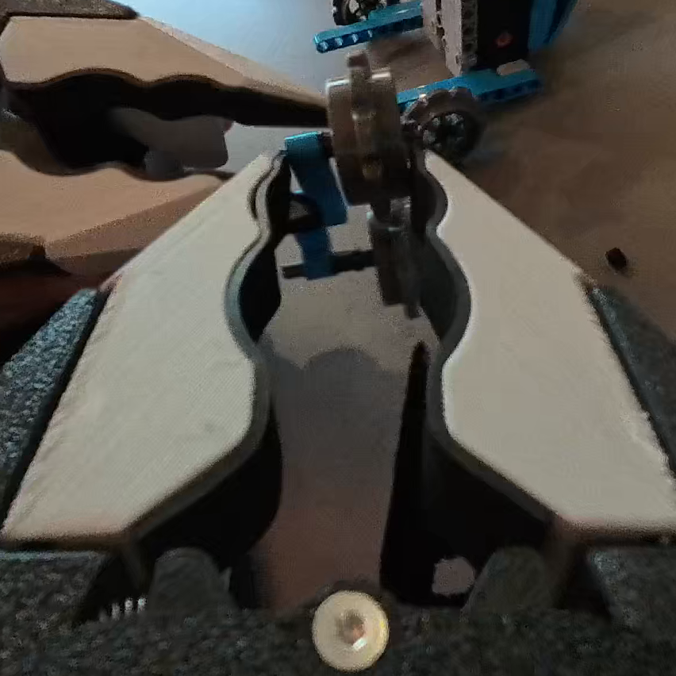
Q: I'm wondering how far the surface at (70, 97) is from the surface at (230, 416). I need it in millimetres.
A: 135 millimetres
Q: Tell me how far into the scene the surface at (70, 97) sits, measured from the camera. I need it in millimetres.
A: 170 millimetres
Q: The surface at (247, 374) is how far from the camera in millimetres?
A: 82 millimetres
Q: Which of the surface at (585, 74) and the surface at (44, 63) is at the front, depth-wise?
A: the surface at (44, 63)
